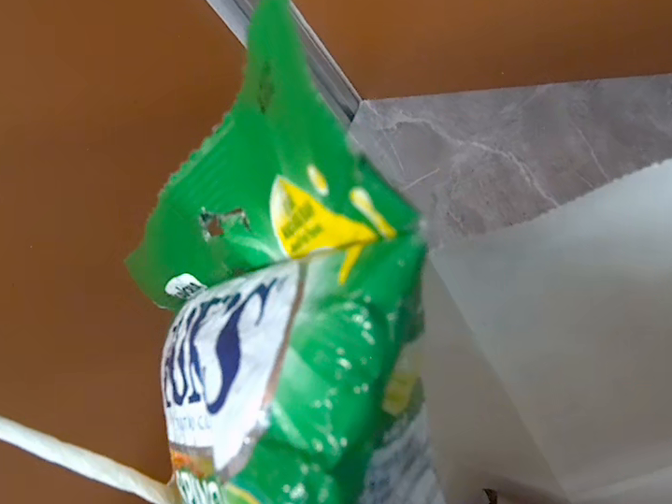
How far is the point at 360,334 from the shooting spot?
7.5 cm

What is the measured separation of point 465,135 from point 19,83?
1.195 ft

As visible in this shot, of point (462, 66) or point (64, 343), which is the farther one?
point (462, 66)

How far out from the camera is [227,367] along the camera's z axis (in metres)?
0.088

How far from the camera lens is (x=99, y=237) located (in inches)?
20.29

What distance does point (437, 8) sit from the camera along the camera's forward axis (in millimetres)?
529

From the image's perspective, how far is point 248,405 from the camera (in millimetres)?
82

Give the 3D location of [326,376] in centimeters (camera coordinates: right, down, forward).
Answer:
(-0.1, 1.4, 7.6)

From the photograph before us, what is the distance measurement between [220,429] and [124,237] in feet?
1.567

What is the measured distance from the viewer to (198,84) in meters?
0.573

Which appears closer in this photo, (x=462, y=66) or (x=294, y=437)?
(x=294, y=437)

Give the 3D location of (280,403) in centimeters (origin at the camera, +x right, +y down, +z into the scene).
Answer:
(-0.7, 1.8, 7.9)

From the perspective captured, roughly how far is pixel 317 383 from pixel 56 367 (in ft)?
1.583

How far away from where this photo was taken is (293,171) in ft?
0.288

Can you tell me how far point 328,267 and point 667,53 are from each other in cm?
47.0

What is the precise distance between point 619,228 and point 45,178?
1.447 ft

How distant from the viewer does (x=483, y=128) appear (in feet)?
1.842

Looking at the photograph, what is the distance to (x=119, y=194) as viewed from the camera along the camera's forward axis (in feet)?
1.727

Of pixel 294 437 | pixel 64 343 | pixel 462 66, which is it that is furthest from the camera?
pixel 462 66

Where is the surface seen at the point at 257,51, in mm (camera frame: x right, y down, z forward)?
(-12, -27, 95)

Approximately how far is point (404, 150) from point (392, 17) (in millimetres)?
110

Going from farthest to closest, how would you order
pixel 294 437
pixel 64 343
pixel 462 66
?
pixel 462 66, pixel 64 343, pixel 294 437
